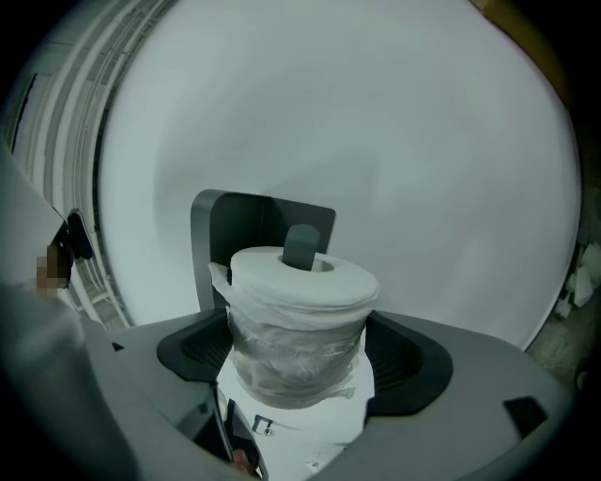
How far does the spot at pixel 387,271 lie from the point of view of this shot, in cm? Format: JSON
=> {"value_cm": 15.2}
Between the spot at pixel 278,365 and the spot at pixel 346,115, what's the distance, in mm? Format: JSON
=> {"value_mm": 219}
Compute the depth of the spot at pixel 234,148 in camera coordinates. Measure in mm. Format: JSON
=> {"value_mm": 158}
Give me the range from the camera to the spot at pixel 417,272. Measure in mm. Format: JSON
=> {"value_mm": 143}
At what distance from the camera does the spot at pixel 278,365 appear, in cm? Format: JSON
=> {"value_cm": 5.8}
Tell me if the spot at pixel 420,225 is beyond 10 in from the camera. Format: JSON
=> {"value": false}
